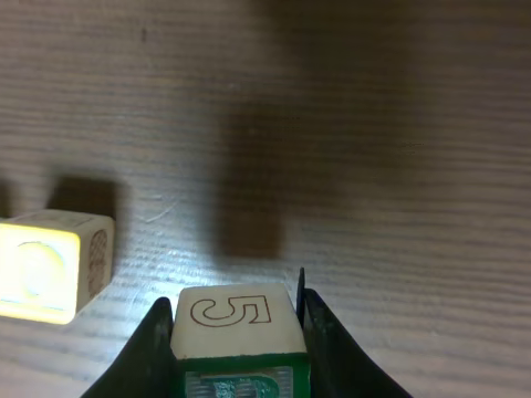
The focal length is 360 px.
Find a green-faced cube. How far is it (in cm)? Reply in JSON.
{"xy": [239, 349], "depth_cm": 7.3}
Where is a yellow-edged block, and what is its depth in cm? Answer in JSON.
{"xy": [50, 260], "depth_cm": 11.2}
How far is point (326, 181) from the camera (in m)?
0.133
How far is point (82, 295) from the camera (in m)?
0.117
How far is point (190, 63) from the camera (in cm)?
13.2
